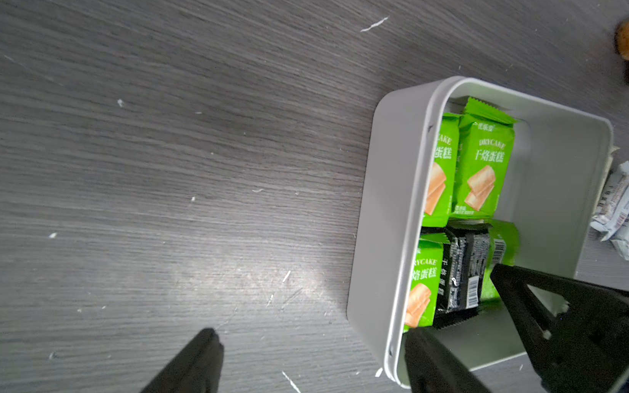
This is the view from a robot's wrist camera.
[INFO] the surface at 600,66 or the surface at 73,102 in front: the surface at 73,102
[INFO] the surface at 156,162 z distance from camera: 140 mm
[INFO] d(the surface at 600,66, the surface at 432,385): 384 mm
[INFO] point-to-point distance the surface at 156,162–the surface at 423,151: 147 mm
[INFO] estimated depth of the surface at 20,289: 125 mm
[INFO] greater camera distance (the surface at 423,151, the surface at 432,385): the surface at 423,151
